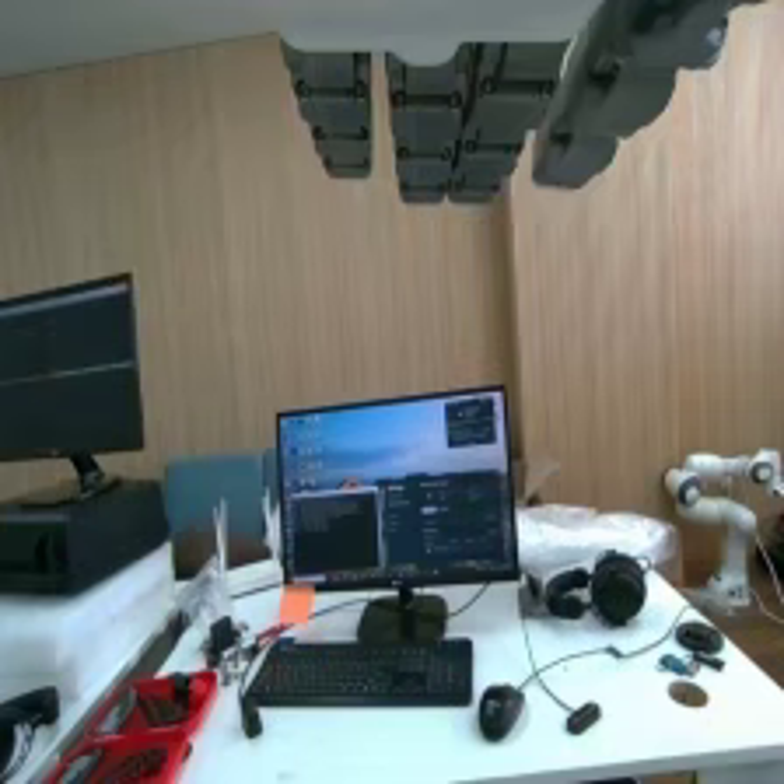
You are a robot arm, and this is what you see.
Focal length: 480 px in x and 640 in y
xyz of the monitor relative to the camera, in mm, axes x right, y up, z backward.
[24, -178, -1084]
